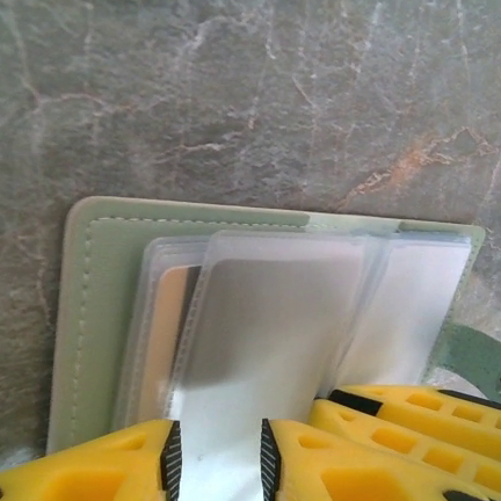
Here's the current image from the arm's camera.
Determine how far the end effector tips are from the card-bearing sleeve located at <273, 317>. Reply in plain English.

Around 32 mm, I'd say.

